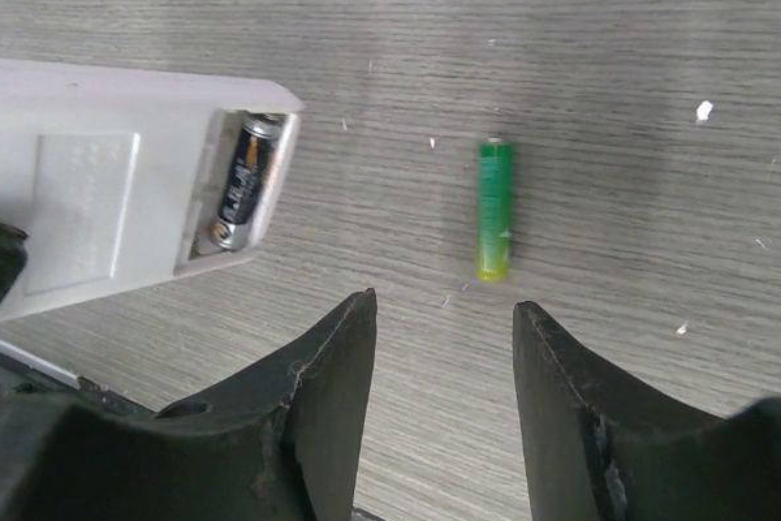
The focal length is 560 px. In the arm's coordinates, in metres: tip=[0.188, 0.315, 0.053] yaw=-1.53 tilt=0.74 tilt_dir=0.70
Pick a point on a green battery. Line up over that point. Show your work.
Green battery: pixel (493, 149)
Going straight down, the gripper lands at: (498, 270)
Gap right in the picture ~ -0.001 m
Gap up in the picture ~ 0.038 m
Picture right, in the arm's axes = (cos(yaw), sin(yaw)) = (cos(-1.53), sin(-1.53)) = (0.041, -0.999)
Picture up, in the arm's axes = (-sin(yaw), cos(yaw)) = (0.999, 0.041)
Move = gap right * picture right + gap up * picture up = -0.001 * (0.041, -0.999) + 0.038 * (0.999, 0.041) = (0.038, 0.003) m
New position = tip + move = (0.188, 0.315) + (0.038, 0.003) = (0.226, 0.318) m
Distance to move = sqrt(0.038**2 + 0.003**2) = 0.038 m
Already lined up (within 0.02 m)? 0.038 >= 0.02, so no
